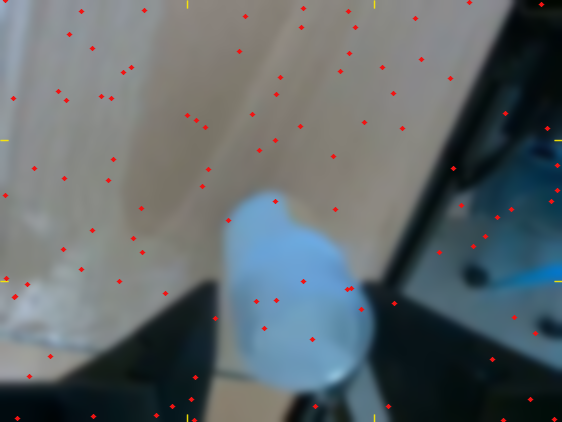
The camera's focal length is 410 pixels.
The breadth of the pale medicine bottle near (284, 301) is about 1.3 inches.
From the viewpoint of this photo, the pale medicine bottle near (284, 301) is 3.6 inches away.
